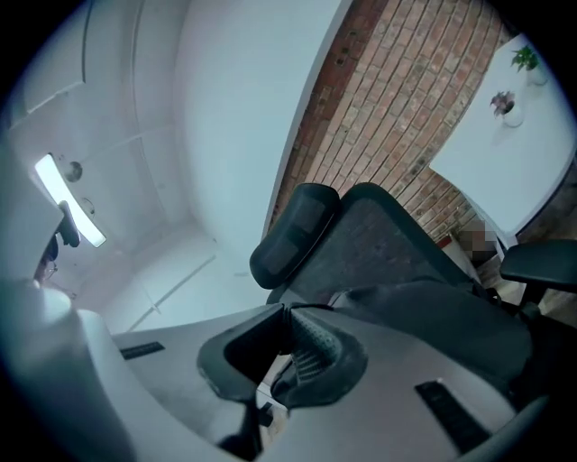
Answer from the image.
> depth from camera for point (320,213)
approx. 34.8 centimeters
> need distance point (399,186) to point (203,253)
approx. 241.3 centimeters
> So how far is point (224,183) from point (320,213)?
approx. 127.0 centimeters
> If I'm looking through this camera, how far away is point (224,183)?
approx. 126.9 centimeters
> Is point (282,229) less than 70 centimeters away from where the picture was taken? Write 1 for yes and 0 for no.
1
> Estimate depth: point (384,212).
approx. 29.9 centimeters
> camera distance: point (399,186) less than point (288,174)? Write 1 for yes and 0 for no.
1
